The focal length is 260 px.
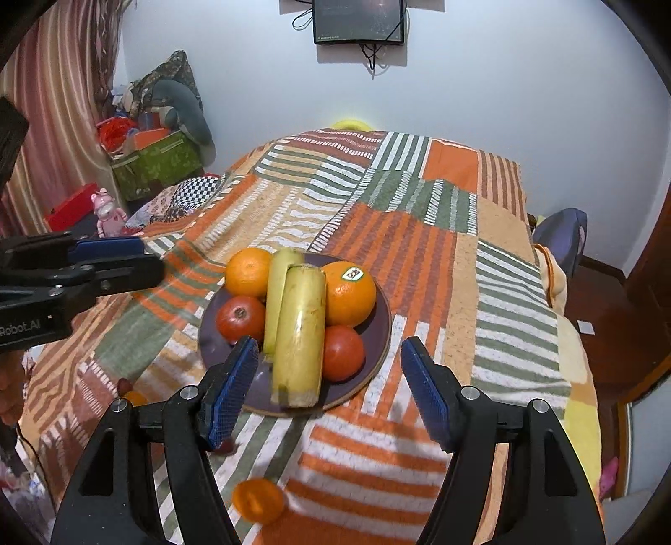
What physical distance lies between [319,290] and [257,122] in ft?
4.537

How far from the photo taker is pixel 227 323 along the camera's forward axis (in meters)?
0.218

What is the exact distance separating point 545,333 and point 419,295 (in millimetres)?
175

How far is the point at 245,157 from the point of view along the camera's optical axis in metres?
0.576

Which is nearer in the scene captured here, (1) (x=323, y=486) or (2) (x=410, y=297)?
(1) (x=323, y=486)

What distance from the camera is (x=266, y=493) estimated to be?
0.412 feet

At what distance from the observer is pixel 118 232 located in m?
0.722

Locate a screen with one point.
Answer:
(359, 21)

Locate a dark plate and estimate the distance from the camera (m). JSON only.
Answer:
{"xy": [379, 356], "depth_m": 0.212}

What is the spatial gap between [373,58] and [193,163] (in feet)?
3.944

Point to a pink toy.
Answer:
[107,209]

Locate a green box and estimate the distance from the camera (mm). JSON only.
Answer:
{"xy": [159, 164], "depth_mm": 1113}

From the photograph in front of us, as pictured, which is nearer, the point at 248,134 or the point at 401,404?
the point at 401,404

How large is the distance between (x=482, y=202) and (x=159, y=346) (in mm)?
539

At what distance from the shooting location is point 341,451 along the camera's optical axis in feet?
0.541

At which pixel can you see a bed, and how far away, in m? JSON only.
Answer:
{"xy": [419, 209], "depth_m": 0.375}

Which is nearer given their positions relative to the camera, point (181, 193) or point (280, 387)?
point (280, 387)

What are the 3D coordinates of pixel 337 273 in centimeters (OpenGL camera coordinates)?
(0.9, 0.4, -22.9)

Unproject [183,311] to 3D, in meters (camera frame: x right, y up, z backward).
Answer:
(-0.173, -0.040, -0.275)

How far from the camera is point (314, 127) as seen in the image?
1164 mm

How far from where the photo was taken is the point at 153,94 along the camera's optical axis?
0.963 m

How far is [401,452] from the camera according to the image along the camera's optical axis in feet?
0.539
